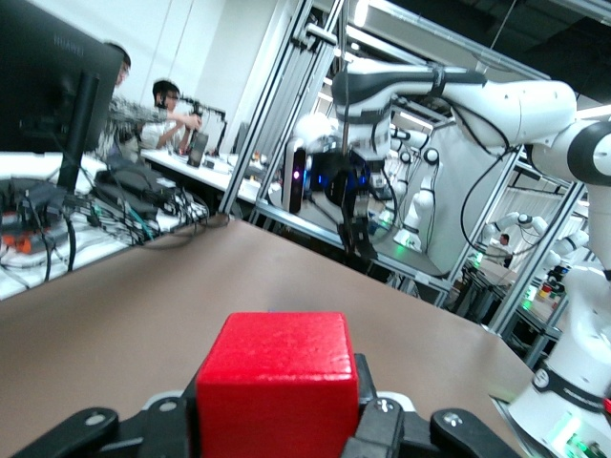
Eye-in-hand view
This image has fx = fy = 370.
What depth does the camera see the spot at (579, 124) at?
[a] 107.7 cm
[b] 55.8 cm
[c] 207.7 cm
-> b
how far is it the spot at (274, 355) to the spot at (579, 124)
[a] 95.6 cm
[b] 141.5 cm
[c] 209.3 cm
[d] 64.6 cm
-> d
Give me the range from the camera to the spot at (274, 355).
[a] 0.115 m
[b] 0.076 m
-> a
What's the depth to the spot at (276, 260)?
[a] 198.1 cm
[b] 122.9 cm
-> b
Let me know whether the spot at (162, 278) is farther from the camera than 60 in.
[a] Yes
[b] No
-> b
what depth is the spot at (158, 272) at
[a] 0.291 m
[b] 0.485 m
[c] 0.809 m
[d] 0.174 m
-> c
